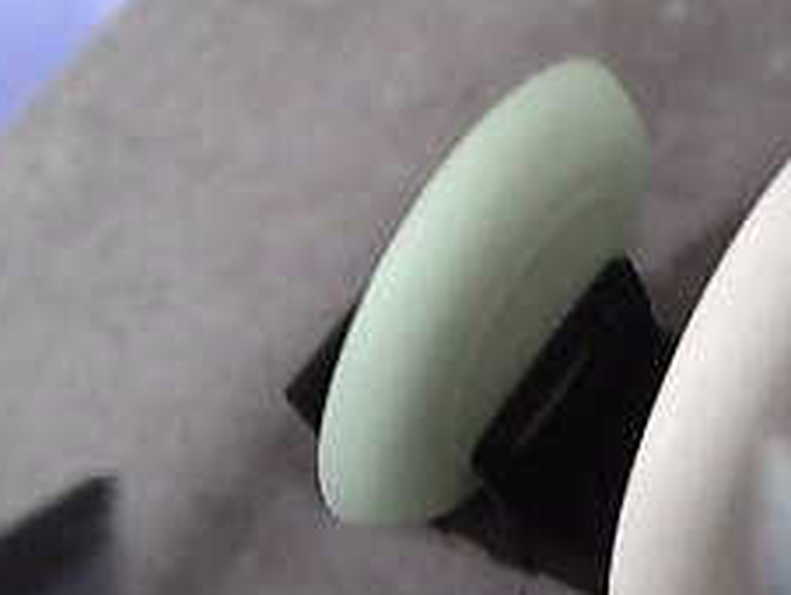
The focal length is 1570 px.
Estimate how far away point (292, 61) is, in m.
0.97
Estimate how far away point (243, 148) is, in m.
0.93
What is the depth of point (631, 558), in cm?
44.6
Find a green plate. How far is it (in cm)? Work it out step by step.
Pixel: (533, 204)
Endpoints: (334, 508), (616, 82)
Apparent span = √((616 - 334)² + (508 - 82)²) = 511 px
Physical span ≈ 18.5 cm
Depth = focal length · physical span / apparent span = 1570 · 18.5 / 511 = 56.8 cm
